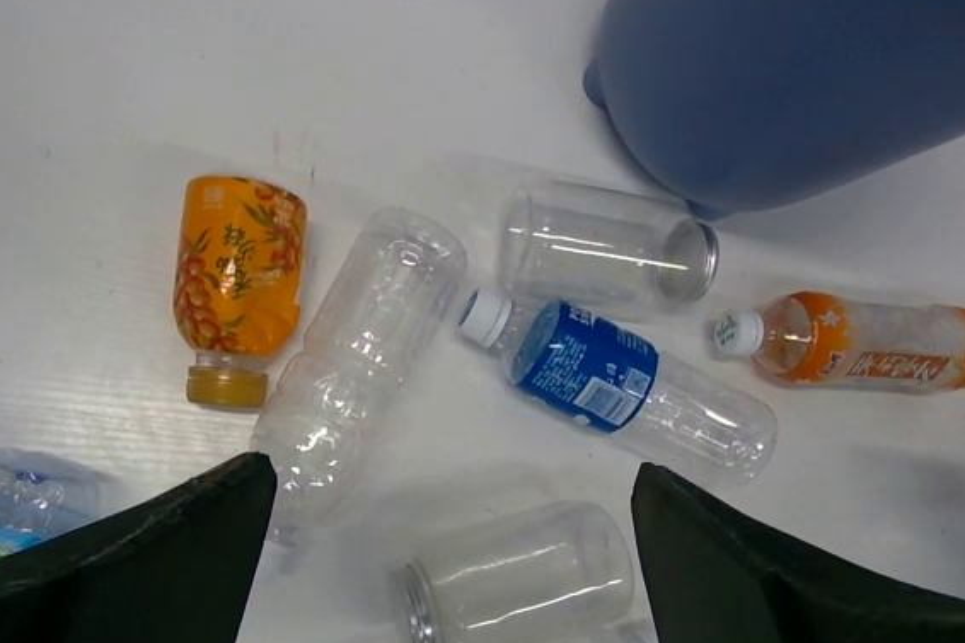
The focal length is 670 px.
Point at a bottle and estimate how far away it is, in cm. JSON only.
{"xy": [808, 338], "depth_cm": 43.4}
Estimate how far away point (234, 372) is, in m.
0.343
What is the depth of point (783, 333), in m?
0.445
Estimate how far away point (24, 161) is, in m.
0.354
